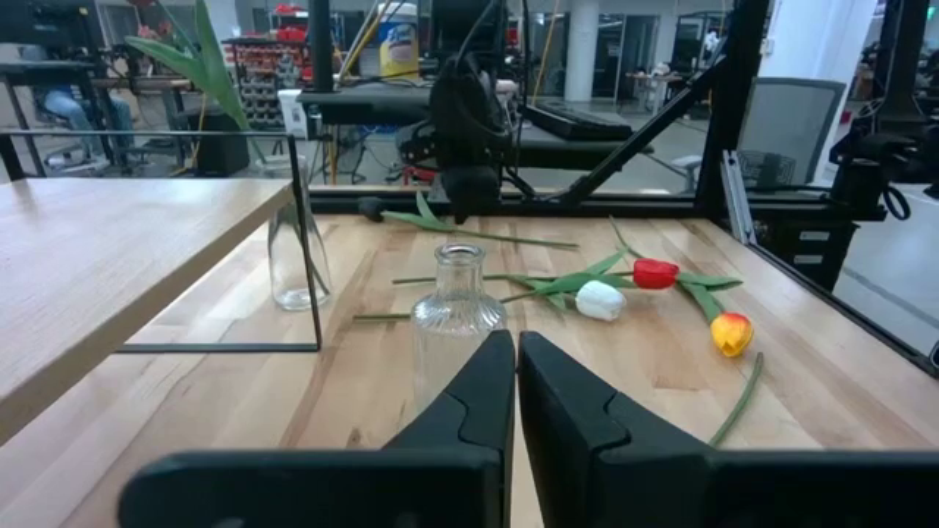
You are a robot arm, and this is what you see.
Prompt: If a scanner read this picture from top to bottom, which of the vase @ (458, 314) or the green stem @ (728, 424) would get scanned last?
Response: the green stem

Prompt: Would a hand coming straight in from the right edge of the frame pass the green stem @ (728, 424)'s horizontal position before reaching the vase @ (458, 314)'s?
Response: yes

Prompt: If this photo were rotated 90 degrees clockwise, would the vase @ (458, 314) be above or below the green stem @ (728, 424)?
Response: above

